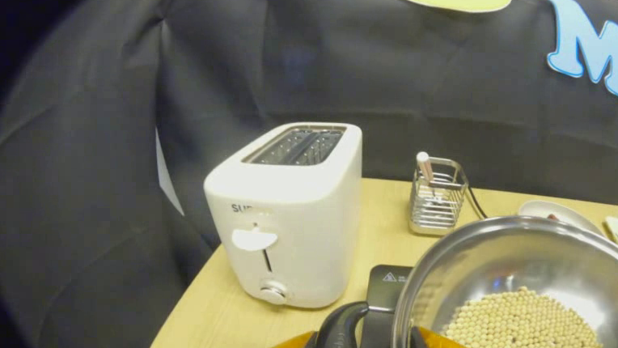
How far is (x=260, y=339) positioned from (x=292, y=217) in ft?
0.568

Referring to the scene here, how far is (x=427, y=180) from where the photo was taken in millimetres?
351

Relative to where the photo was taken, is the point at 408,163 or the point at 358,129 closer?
the point at 358,129

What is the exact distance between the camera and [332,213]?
21.3 cm

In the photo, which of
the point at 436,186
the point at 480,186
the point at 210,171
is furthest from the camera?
the point at 210,171

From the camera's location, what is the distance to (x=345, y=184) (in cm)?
24.8

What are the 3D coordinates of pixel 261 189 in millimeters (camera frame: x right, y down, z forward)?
(-38, 13, 202)

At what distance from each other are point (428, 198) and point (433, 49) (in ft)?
1.197

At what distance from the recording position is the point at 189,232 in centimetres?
67.0

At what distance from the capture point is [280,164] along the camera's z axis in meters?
0.264

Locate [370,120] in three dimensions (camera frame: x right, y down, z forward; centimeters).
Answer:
(13.2, -13.7, 55.9)

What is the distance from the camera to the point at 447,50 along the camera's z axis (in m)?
0.441

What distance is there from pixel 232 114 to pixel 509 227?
616mm

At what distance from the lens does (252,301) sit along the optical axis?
0.283 metres

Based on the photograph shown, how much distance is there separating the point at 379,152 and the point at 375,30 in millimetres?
324

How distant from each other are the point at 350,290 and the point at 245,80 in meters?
0.543

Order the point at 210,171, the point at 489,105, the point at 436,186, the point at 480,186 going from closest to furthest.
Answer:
the point at 436,186
the point at 489,105
the point at 480,186
the point at 210,171

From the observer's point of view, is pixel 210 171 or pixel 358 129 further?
pixel 210 171

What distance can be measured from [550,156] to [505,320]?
588 millimetres

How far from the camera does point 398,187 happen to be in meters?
0.552

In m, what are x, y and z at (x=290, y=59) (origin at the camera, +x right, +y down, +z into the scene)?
(-0.054, -0.291, 0.531)

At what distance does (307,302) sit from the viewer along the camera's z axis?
253 mm

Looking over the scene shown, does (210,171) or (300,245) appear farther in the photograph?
(210,171)
